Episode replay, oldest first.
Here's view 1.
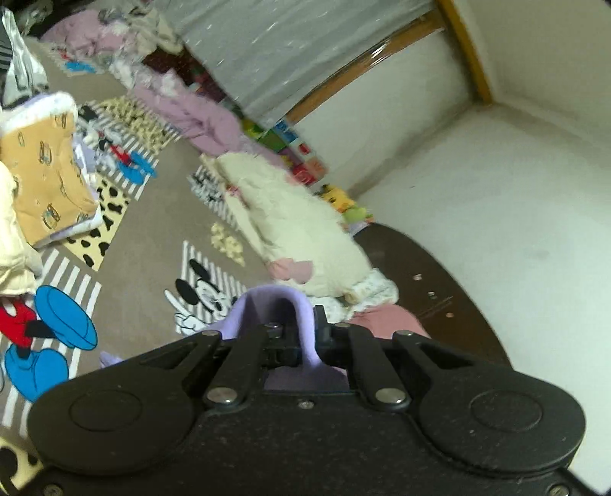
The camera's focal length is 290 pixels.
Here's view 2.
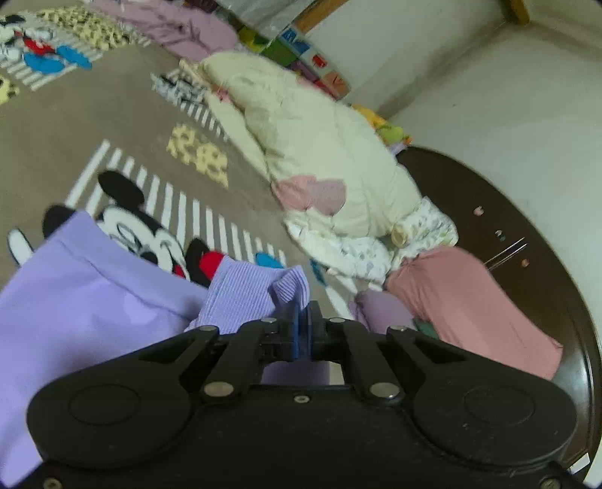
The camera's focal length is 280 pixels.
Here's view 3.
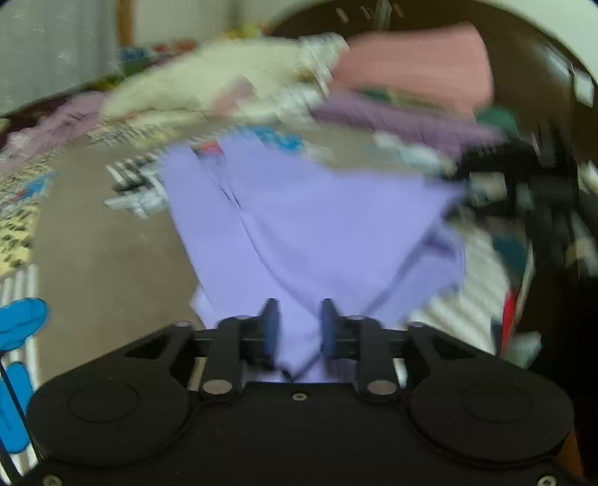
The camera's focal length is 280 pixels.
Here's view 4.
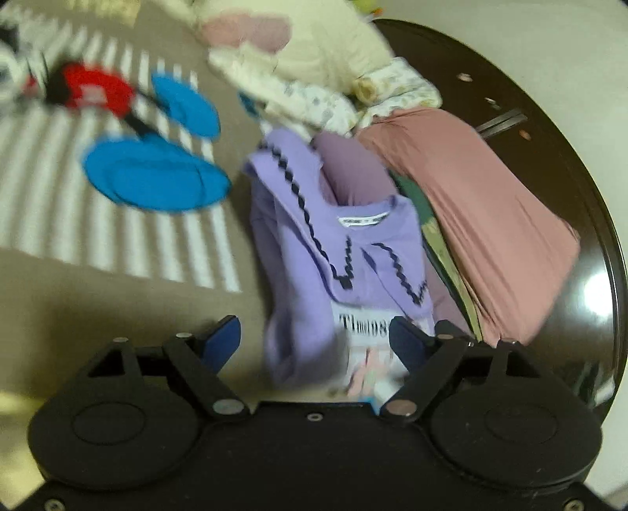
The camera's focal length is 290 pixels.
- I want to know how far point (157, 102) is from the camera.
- 0.2 metres
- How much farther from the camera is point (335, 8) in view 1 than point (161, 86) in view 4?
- 1.0 metres
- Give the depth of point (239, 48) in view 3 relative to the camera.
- 0.9 metres
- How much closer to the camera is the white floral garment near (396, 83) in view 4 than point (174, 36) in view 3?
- 0.6 metres
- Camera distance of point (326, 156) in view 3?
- 0.5 metres
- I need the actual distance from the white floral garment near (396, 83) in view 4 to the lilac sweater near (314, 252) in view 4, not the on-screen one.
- 0.7 metres
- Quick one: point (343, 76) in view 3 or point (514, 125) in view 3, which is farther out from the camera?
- Point (343, 76) in view 3
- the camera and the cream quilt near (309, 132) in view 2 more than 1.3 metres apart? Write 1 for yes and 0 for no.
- 0
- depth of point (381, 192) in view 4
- 0.4 metres
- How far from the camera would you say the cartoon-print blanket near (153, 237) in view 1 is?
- 0.6 metres
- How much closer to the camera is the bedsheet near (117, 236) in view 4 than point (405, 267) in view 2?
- 0.6 metres
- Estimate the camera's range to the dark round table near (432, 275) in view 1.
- 1.3 metres
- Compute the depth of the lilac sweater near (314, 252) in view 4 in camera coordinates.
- 0.2 metres
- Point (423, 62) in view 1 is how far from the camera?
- 1.6 metres
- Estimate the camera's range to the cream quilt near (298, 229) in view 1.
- 1.1 metres
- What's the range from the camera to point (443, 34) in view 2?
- 1.2 metres
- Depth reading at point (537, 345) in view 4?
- 0.5 metres
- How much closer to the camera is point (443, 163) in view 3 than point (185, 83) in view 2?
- 0.2 metres
